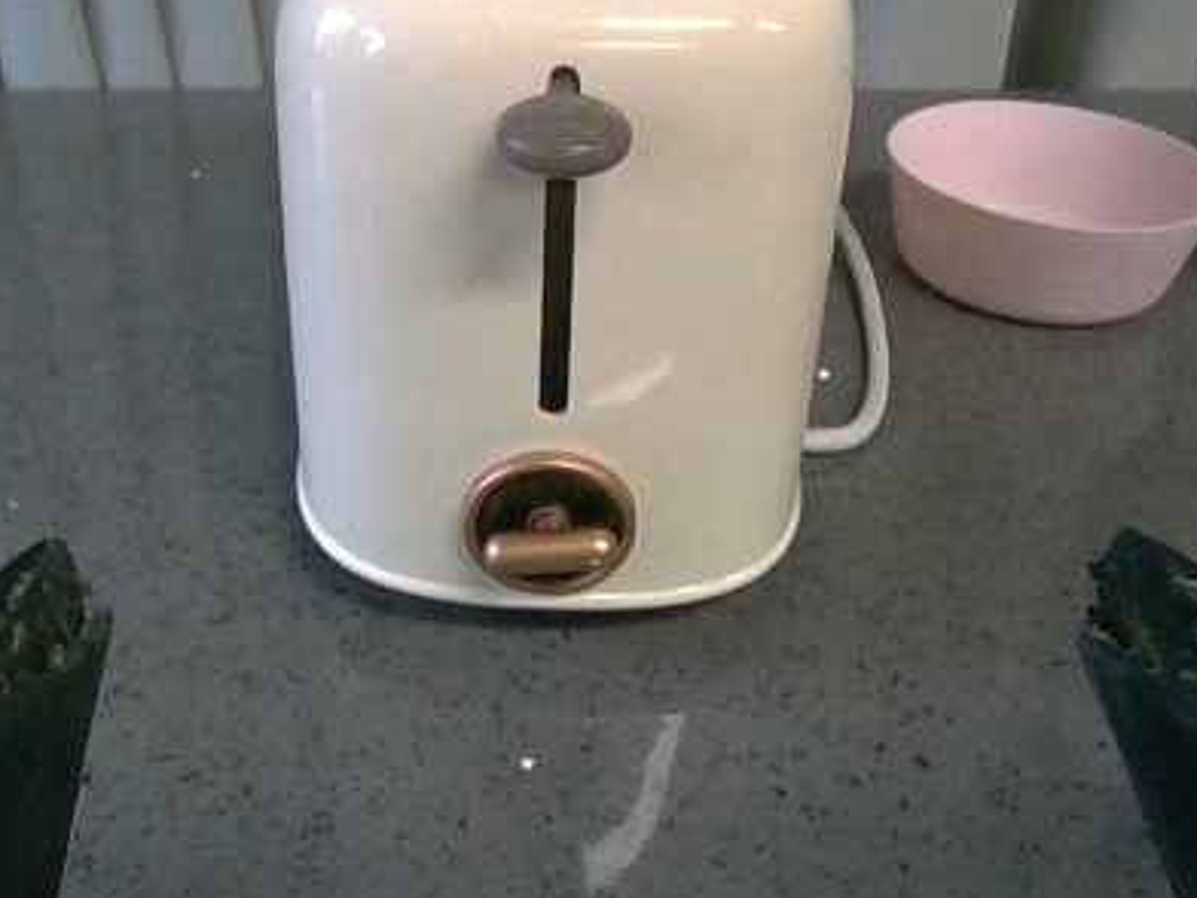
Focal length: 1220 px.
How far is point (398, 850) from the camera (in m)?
0.25
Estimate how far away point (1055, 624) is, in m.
0.30
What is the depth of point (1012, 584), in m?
0.31
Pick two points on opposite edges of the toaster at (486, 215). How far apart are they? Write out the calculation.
Actual span ≈ 11.5 cm
Opposite edges: (285, 215), (835, 215)
Span in the image = 835 − 285 = 550 px
